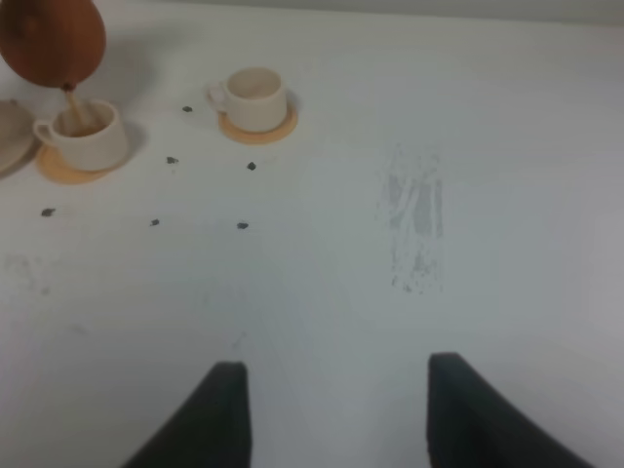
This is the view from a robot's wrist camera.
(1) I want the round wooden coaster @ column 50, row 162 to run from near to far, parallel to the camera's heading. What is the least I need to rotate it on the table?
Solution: roughly 72°
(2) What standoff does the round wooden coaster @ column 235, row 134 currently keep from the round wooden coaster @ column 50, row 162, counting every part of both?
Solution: roughly 10cm
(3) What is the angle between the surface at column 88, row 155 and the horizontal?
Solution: roughly 83°
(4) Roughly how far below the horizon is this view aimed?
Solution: roughly 47°
